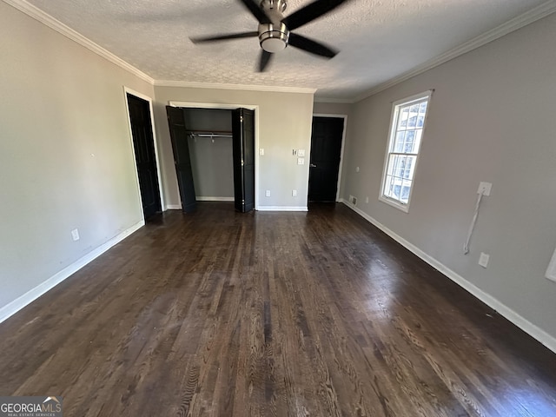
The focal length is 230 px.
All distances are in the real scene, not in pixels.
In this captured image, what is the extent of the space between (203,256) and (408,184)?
3.17 metres

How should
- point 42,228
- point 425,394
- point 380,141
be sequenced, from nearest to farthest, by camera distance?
1. point 425,394
2. point 42,228
3. point 380,141

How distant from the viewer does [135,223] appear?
3.82 meters

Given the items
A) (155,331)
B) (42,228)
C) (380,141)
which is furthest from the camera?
(380,141)

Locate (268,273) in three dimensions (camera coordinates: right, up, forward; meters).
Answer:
(-0.11, -0.74, 2.65)

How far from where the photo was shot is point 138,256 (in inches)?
116

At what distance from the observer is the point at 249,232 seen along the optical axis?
152 inches

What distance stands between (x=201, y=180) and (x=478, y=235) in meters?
5.21

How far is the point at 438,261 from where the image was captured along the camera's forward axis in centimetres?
285

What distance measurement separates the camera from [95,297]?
216cm

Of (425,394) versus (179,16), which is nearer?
(425,394)

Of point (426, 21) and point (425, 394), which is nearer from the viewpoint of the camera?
point (425, 394)

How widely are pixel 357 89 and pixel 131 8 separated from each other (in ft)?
12.6

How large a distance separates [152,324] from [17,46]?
8.37 ft

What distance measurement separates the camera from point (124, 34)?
2.46 m

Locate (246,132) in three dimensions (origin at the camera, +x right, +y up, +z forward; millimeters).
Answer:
(-623, 1494, 4562)

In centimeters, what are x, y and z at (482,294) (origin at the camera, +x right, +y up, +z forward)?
(199, -84, 226)

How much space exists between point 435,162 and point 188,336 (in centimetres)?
331

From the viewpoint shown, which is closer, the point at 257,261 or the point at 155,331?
the point at 155,331

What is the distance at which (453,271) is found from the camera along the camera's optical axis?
2.62 m

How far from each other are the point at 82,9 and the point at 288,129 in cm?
335

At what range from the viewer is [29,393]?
1315 mm

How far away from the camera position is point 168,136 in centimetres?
463
